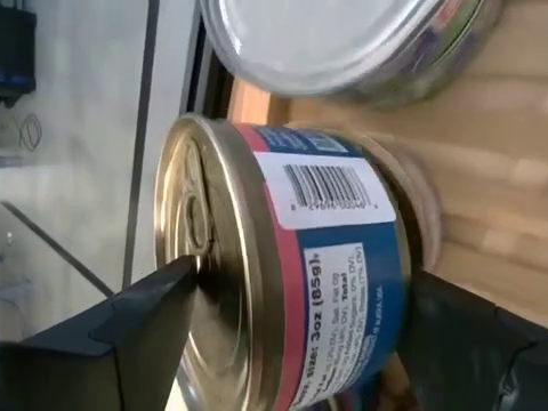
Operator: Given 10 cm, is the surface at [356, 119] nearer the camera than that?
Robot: no
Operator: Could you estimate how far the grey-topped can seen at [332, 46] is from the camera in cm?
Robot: 10.2 cm
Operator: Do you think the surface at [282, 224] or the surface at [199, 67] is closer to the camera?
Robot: the surface at [282, 224]
